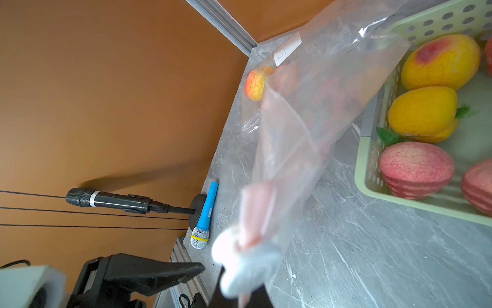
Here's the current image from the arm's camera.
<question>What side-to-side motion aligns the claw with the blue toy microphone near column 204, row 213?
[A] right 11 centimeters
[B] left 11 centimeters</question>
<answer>B</answer>
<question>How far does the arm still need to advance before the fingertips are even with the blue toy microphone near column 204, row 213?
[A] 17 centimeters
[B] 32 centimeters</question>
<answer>B</answer>
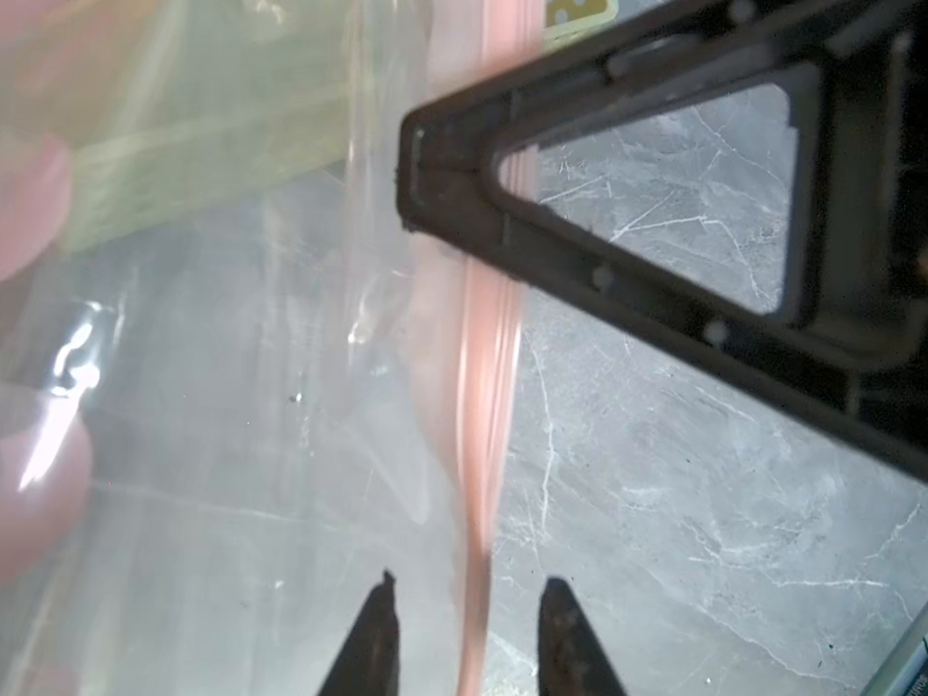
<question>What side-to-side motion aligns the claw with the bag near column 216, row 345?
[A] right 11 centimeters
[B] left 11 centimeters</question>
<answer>B</answer>
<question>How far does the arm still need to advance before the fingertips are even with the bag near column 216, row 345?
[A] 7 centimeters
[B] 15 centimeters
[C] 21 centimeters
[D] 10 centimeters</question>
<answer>B</answer>
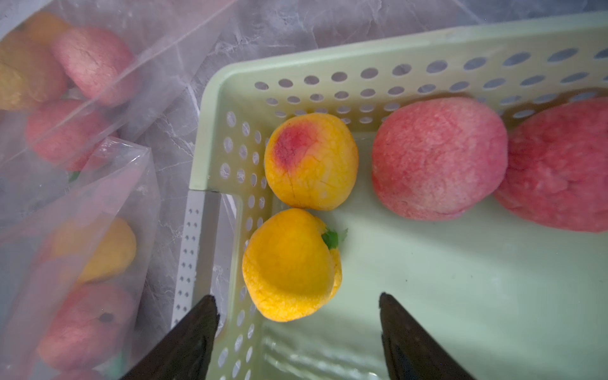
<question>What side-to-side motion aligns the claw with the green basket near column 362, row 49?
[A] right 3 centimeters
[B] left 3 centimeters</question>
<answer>A</answer>
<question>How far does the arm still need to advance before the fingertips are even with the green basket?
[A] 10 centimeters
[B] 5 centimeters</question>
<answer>B</answer>
